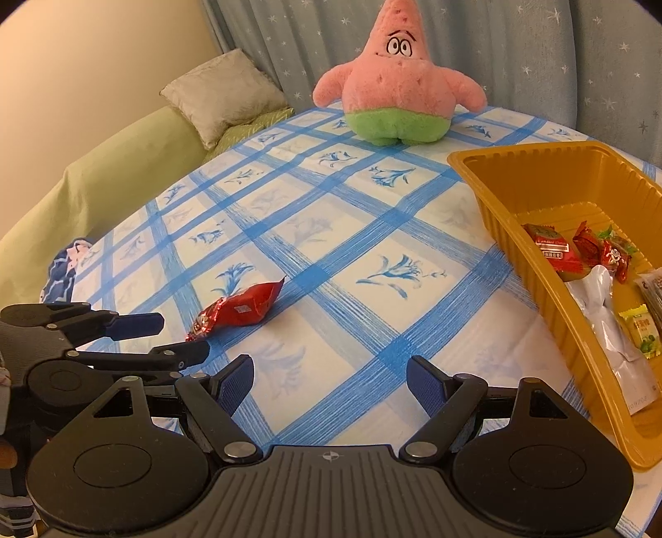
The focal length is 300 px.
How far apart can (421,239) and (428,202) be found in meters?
0.060

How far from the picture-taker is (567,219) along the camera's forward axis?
240mm

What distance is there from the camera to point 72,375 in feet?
0.351

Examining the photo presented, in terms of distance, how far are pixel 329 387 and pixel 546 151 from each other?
0.956 feet

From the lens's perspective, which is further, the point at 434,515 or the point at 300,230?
the point at 300,230

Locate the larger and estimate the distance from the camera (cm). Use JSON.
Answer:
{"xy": [248, 305], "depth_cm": 24.0}

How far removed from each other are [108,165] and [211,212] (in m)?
1.025

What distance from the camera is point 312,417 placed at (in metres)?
0.190

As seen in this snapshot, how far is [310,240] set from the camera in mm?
317

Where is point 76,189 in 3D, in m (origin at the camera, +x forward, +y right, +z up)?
(0.927, -1.068, 0.409)

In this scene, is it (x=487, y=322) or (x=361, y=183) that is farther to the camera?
(x=361, y=183)

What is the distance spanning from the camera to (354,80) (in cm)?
35.3

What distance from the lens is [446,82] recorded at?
33.3 centimetres

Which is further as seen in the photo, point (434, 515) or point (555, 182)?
point (555, 182)

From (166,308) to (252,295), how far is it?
0.444 feet

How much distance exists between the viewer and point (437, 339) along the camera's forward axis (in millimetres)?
206

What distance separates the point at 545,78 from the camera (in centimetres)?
35.6

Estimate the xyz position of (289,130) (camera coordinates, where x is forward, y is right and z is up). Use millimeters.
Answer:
(586, -85, 326)

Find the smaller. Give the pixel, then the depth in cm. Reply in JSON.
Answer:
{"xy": [205, 322], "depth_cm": 23.6}

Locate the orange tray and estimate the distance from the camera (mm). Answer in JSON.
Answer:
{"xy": [509, 232], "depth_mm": 164}
